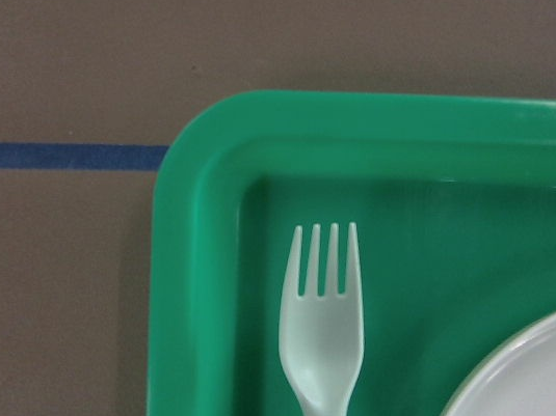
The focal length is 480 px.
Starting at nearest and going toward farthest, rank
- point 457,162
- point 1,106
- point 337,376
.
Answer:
point 337,376 → point 457,162 → point 1,106

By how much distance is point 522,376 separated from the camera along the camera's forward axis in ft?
0.567

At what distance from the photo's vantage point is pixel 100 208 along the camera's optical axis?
0.604 feet

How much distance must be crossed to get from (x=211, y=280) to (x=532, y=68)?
5.60 inches

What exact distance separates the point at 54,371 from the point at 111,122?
9.7 cm

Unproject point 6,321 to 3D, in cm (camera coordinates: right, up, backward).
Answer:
(-10.3, -4.3, -18.5)

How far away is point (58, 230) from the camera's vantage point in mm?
185

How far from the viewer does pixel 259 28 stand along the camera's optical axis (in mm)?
183

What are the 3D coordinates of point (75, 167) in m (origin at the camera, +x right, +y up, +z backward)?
(-0.076, 0.015, -0.185)

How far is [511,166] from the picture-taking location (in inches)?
6.56

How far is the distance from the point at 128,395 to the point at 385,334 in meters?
0.100

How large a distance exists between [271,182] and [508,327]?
0.105 m

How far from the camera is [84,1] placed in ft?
0.607

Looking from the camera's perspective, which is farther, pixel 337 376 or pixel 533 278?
pixel 533 278

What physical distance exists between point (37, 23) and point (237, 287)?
4.90 inches

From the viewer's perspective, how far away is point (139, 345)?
0.602 feet

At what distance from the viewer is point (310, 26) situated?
0.183m

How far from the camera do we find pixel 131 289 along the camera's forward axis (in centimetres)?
18.4

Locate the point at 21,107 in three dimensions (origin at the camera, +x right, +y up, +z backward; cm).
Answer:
(-9.6, 3.8, -18.5)

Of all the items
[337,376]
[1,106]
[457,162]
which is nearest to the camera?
[337,376]

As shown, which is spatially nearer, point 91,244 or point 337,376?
point 337,376

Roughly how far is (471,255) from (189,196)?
0.106m
